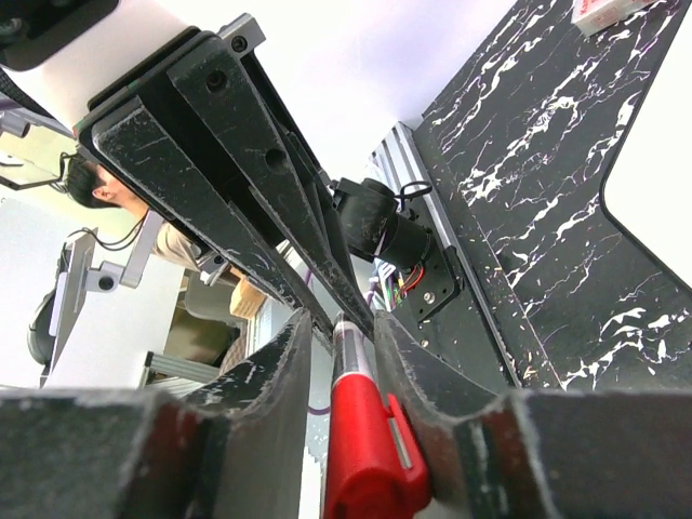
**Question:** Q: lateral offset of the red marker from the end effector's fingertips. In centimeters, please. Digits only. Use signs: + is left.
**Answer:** -0.5

